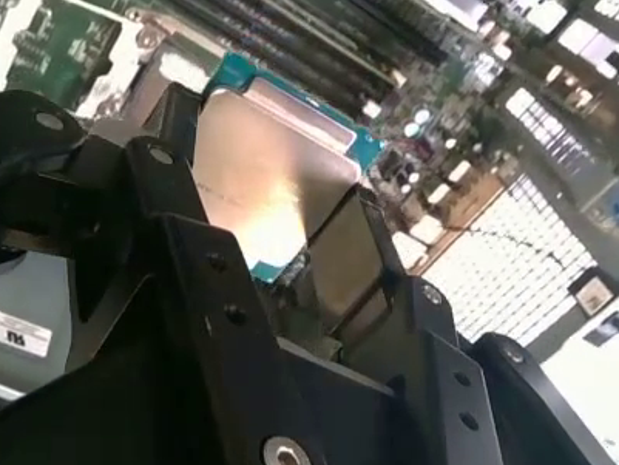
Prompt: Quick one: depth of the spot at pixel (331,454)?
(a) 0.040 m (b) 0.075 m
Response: b

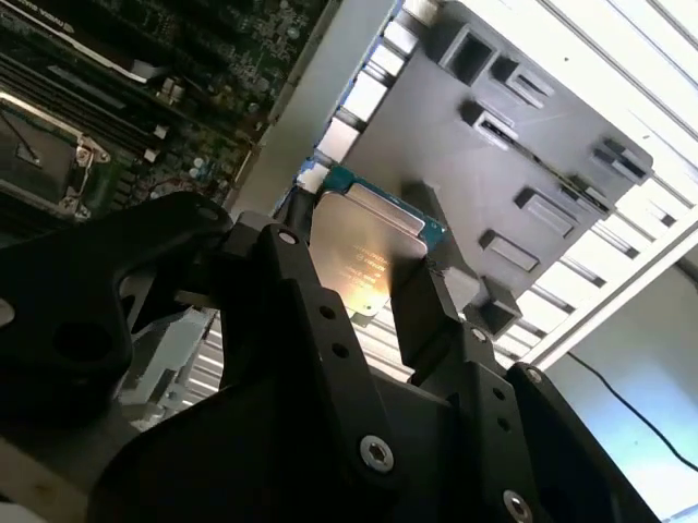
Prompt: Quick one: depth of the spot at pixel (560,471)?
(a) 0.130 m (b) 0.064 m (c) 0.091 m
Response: c

